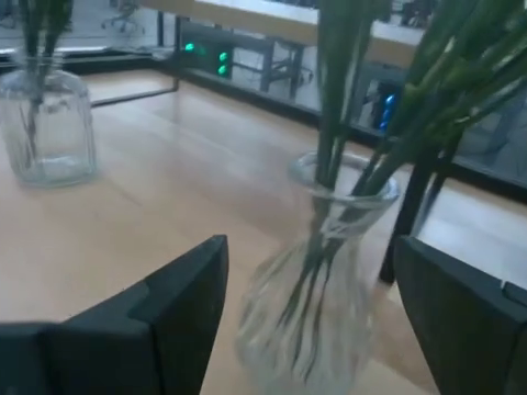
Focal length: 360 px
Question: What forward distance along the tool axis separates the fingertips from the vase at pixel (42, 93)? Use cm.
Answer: The vase at pixel (42, 93) is 17.1 cm ahead.

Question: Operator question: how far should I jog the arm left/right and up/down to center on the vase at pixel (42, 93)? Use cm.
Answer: It needs 18.6 cm left and 3.6 cm up.

